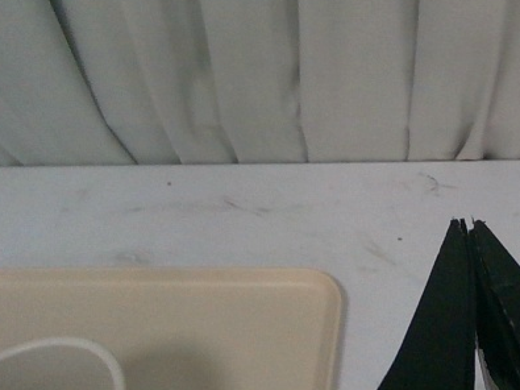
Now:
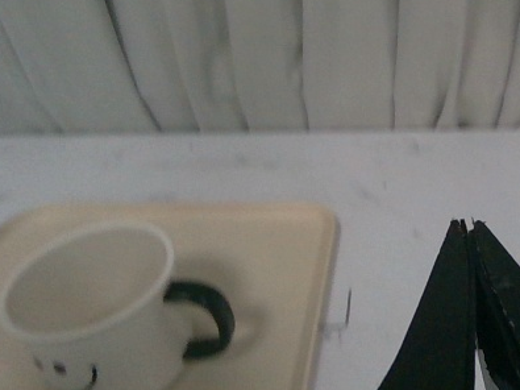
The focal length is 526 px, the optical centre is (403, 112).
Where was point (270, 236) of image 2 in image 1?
[260, 312]
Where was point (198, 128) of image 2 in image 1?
[178, 160]
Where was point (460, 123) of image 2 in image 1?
[486, 155]
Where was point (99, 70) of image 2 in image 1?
[55, 97]
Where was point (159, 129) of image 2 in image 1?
[133, 161]
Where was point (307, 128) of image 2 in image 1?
[306, 160]
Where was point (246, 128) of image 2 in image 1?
[235, 159]
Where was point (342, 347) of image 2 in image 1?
out of view
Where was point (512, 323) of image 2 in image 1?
on the gripper
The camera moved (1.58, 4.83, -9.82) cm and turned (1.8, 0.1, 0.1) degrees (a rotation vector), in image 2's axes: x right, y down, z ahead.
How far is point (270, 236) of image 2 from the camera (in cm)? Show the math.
Same point in image 1: (260, 312)
Lens distortion: small
Corrected for the turn = (260, 312) rotated by (-1.8, -0.1, -0.1) degrees = (258, 332)
Disparity in y = 332 − 236 = 96 px
Pixels from centre = 332 − 112 = 220 px
Depth = (focal length × move down − pixels from centre × move ahead) ÷ disparity = (526 × 4.83 − 220 × (-9.82)) ÷ 96 = (2540.58 − (-2160.4)) ÷ 96 = 4700.98 ÷ 96 = 49.0 cm
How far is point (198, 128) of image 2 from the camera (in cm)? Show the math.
Same point in image 1: (178, 160)
Lens distortion: small
Corrected for the turn = (178, 160) rotated by (-1.8, -0.1, -0.1) degrees = (176, 177)
Disparity in y = 177 − 128 = 49 px
Pixels from centre = 177 − 112 = 65 px
Depth = (focal length × move down − pixels from centre × move ahead) ÷ disparity = (526 × 4.83 − 65 × (-9.82)) ÷ 49 = (2540.58 − (-638.3)) ÷ 49 = 3178.88 ÷ 49 = 64.9 cm
